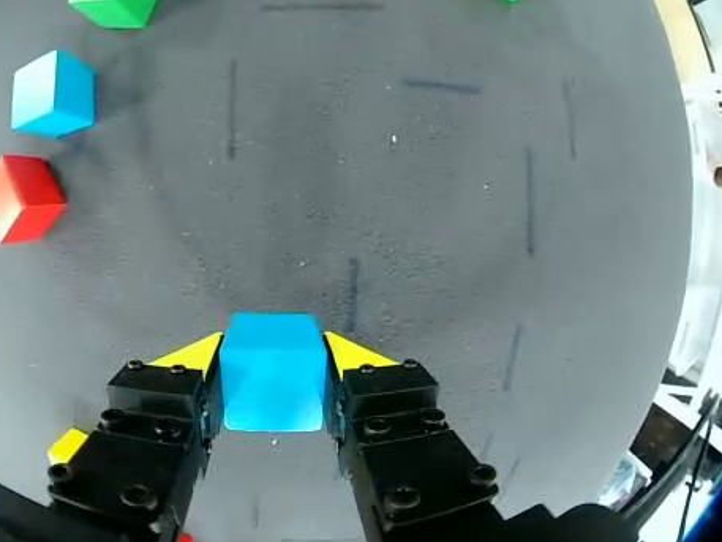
the depth at the red cube at x=21, y=199? Reply in plain English. -> The red cube at x=21, y=199 is at a depth of 7.9 cm.
Estimate depth: the spot at pixel x=463, y=308. Reply in plain English. -> The depth of the spot at pixel x=463, y=308 is 14.2 cm.
In terms of distance to the camera, which is greater: the blue cube at x=270, y=381 or the spot at pixel x=370, y=70? Reply in plain English. -> Checking the blue cube at x=270, y=381 against the spot at pixel x=370, y=70, the farther from the camera turns out to be the spot at pixel x=370, y=70.
What's the distance from my viewpoint to the spot at pixel x=357, y=329? Reply in plain English. -> The camera depth at the spot at pixel x=357, y=329 is 13.7 cm.
